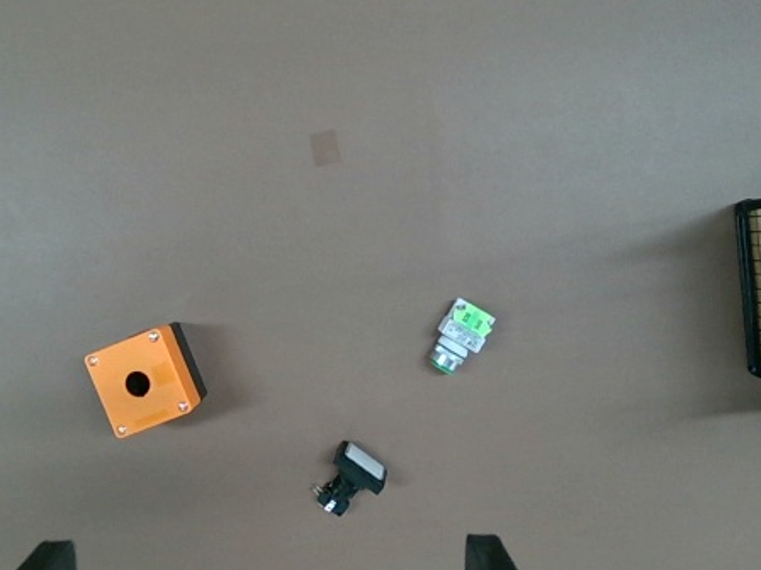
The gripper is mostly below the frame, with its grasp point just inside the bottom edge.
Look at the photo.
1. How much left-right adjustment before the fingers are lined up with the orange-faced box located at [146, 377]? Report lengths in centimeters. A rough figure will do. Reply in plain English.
The left/right gap between the gripper fingers and the orange-faced box located at [146, 377] measures 13 cm to the left.
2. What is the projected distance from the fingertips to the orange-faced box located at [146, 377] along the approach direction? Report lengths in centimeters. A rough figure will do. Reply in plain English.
In the pointing direction, the distance still to close between the jaws and the orange-faced box located at [146, 377] is 39 cm.
